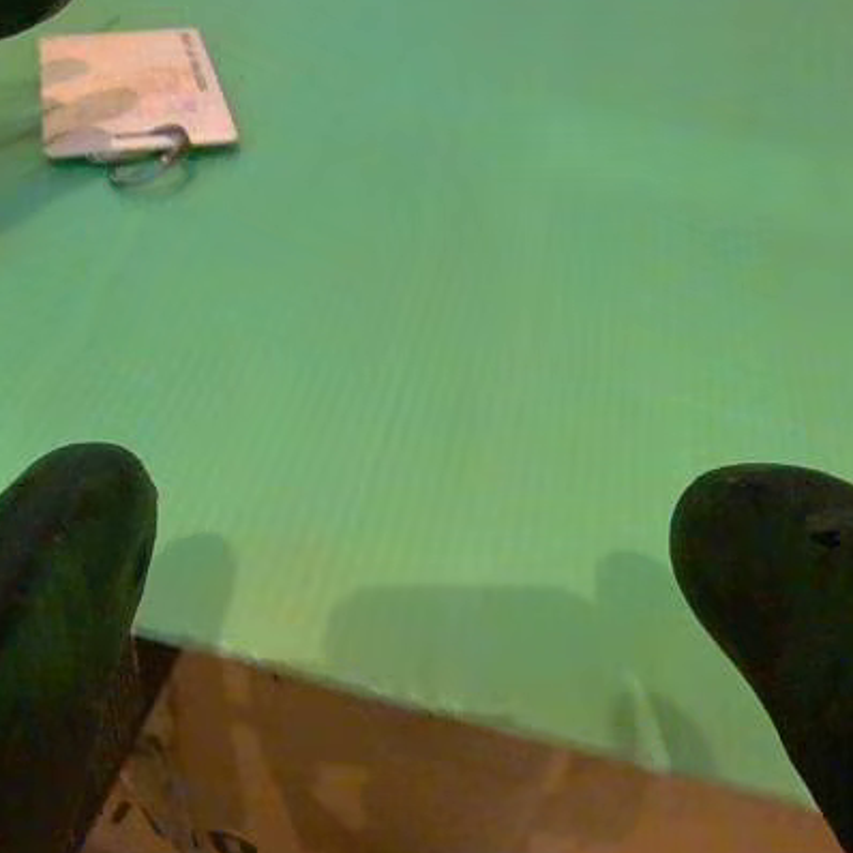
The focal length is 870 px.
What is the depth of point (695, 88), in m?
0.291
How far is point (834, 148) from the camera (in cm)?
26.8
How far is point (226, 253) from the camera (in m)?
0.229
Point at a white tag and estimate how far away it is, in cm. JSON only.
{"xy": [110, 86], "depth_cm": 27.3}
